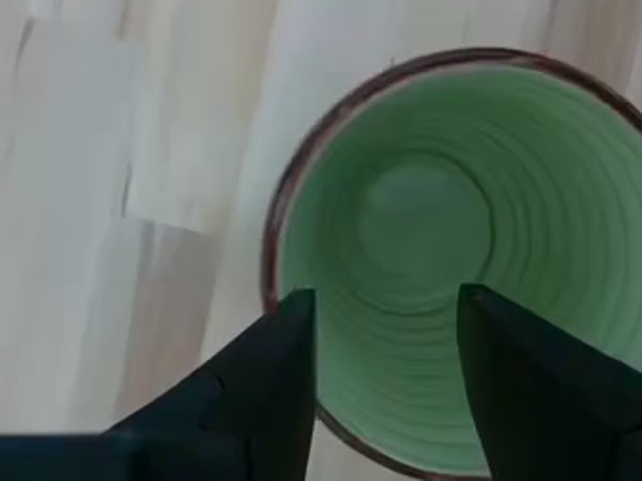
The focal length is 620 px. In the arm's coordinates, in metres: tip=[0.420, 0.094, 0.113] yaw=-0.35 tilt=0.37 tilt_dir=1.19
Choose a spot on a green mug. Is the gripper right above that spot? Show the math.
Green mug: at (483, 173)
Spot straight below the gripper: (354, 267)
Offset right in the image ≈ 0.042 m
Offset up in the image ≈ 0.031 m
Image right, in the arm's axes = (cos(yaw), sin(yaw)) = (cos(-0.35), sin(-0.35)) = (0.939, -0.343)
Image up, in the arm's axes = (-sin(yaw), cos(yaw)) = (0.343, 0.939)
Move = offset right * image right + offset up * image up = 0.042 * (0.939, -0.343) + 0.031 * (0.343, 0.939) = (0.050, 0.015) m
New position = tip + move = (0.420, 0.094) + (0.050, 0.015) = (0.470, 0.109) m
Distance to move = sqrt(0.050^2 + 0.015^2) = 0.052 m
Lined up (within 0.02 m)? 0.052 >= 0.02, so no
